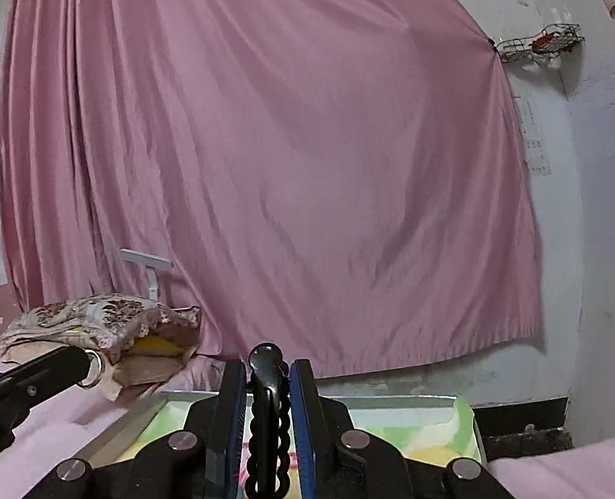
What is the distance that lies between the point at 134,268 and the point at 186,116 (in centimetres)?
64.7

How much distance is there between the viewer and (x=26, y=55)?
1.290m

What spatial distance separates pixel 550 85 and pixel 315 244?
1.047 m

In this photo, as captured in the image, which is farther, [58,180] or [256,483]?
[58,180]

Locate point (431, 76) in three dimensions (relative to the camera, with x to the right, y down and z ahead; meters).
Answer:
(0.407, -0.556, 1.027)

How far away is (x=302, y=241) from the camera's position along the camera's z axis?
1.251 metres

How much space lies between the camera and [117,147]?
4.348ft

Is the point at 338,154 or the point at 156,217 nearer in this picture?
the point at 338,154

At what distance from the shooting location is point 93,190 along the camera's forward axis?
51.76 inches

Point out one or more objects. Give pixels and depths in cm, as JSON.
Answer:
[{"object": "black wavy hair clip", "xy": [268, 435], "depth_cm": 10.1}, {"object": "shallow tray", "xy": [391, 401], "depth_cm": 34.0}]

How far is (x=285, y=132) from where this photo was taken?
1.192 meters

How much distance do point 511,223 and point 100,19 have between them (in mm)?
1865

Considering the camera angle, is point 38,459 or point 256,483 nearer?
point 256,483

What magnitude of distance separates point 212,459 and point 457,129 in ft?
3.916

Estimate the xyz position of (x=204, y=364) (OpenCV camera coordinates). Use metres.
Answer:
(-0.367, 0.413, 1.230)

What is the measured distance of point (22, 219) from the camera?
1.413 meters

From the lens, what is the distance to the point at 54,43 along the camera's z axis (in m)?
1.245

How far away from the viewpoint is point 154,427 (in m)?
0.357
